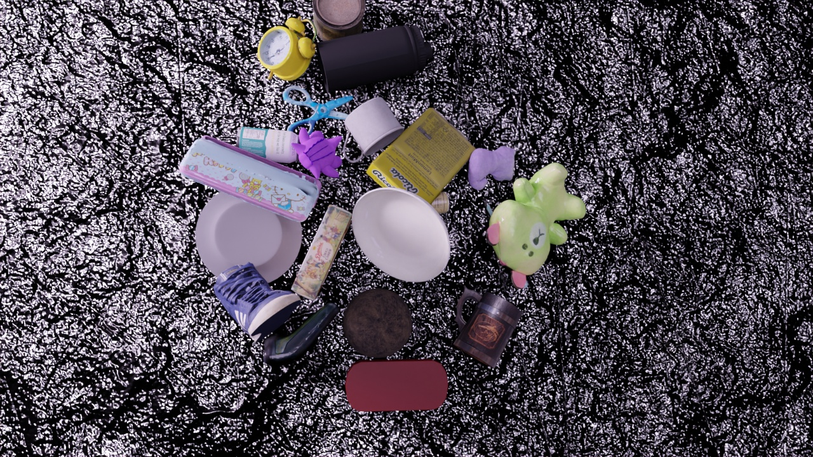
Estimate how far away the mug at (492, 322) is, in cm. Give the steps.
Opposite edges: (497, 295), (467, 354)
True size parallel to the image plane ≈ 11.6 cm
Size in the image = sqrt((497 - 467)^2 + (354 - 295)^2) = 66 px
Focal length ≈ 580 px
Distance from the camera = focal length * true size / size in the image = 580 * 11.6 / 66 = 101.9 cm
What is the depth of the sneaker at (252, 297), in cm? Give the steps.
Opposite edges: (227, 269), (282, 324)
True size parallel to the image plane ≈ 12.0 cm
Size in the image = sqrt((282 - 227)^2 + (324 - 269)^2) = 78 px
Distance from the camera = focal length * true size / size in the image = 580 * 12.0 / 78 = 89.2 cm
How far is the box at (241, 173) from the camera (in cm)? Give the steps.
Opposite edges: (186, 153), (315, 204)
True size parallel to the image plane ≈ 22.9 cm
Size in the image = sqrt((315 - 186)^2 + (204 - 153)^2) = 139 px
Distance from the camera = focal length * true size / size in the image = 580 * 22.9 / 139 = 95.6 cm
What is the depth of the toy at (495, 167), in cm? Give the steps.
Opposite edges: (468, 168), (514, 168)
True size parallel to the image plane ≈ 8.2 cm
Size in the image = 514 - 468 = 46 px
Distance from the camera = focal length * true size / size in the image = 580 * 8.2 / 46 = 103.4 cm
